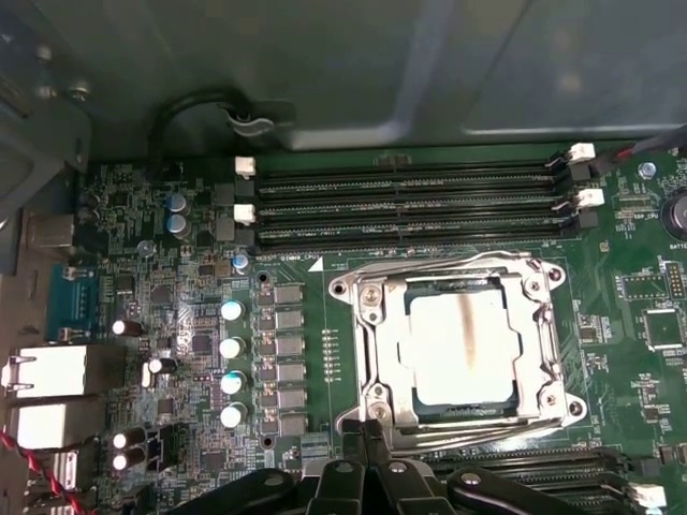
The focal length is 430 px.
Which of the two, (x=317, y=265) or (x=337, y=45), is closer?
(x=337, y=45)

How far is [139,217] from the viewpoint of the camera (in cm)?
18.5

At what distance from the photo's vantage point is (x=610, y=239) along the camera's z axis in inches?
7.46

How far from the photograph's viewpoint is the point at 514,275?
0.586ft

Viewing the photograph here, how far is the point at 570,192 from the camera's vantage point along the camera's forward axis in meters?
0.181

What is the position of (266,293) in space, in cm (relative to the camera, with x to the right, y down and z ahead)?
(-3.3, 1.3, 18.0)

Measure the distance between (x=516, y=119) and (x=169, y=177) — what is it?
15.4cm

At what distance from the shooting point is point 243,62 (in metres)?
0.139

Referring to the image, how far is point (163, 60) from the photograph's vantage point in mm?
134

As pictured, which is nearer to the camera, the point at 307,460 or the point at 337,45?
the point at 337,45

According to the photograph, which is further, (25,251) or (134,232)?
(134,232)

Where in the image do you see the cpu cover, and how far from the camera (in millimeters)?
[382, 334], 172 millimeters

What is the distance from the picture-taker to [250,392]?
0.172 metres

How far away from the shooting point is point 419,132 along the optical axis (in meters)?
0.187

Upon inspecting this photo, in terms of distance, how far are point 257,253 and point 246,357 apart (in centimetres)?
4.3

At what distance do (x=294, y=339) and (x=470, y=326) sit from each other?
0.071 metres

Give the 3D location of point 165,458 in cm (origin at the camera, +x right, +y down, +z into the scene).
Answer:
(-6.7, 7.3, 15.8)

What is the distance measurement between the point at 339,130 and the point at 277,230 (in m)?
0.052
